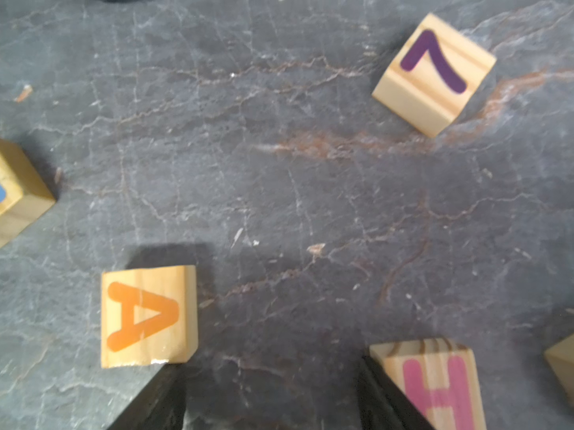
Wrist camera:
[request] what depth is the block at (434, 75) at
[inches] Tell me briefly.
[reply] 3.8 inches from the camera.
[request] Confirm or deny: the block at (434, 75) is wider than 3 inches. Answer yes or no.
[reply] no
